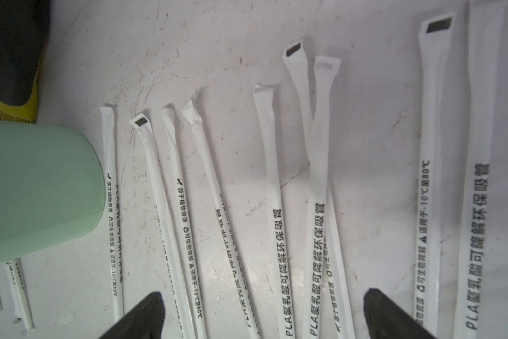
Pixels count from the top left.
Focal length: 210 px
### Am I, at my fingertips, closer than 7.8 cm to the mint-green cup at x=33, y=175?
no

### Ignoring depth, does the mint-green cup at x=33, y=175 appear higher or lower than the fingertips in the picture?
higher

